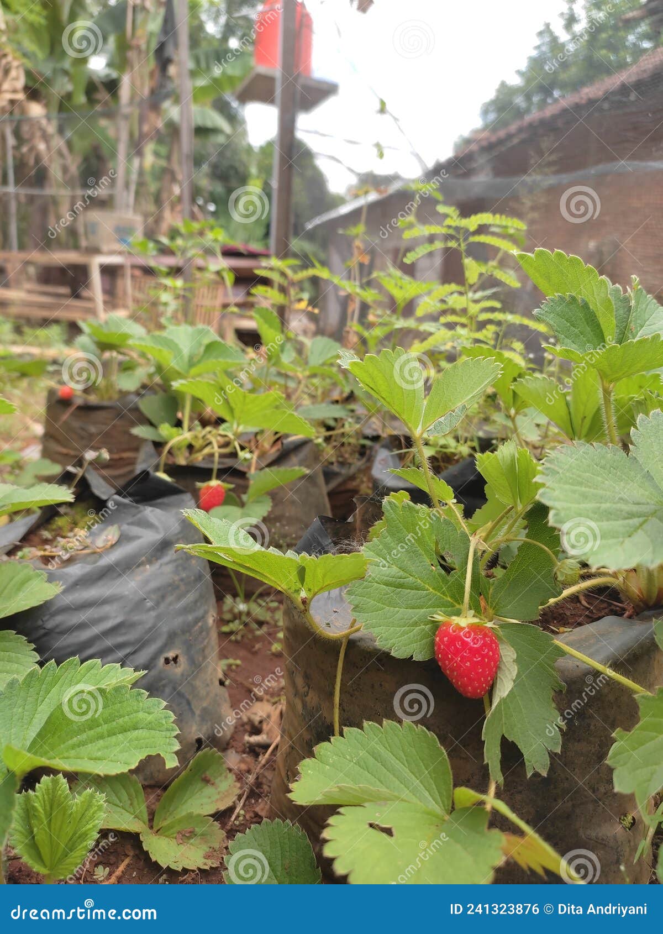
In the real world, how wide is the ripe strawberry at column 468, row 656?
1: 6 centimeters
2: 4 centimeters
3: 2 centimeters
3
